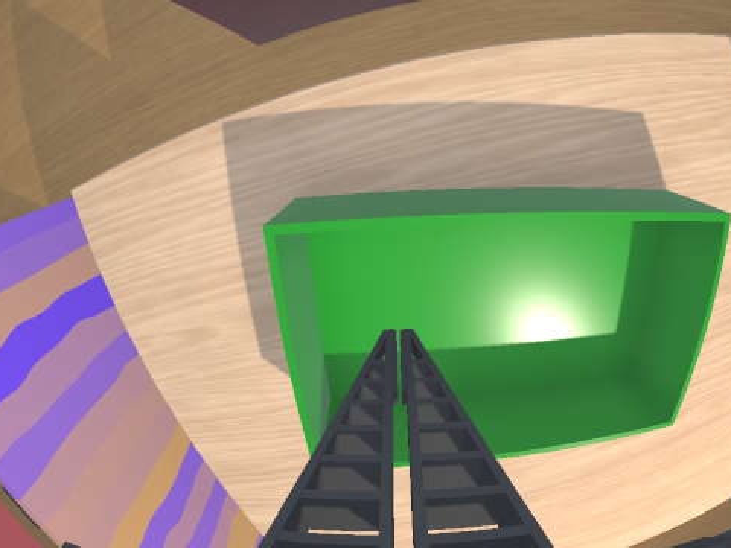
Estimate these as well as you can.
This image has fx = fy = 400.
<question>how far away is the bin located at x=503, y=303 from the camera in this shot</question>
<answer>32.3 centimetres</answer>
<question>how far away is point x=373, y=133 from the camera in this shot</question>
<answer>28.4 centimetres</answer>
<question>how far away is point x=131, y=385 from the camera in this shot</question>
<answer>52.1 centimetres</answer>
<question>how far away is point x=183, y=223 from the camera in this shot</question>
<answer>31.7 centimetres</answer>
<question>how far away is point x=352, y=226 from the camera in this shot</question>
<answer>22.2 centimetres</answer>
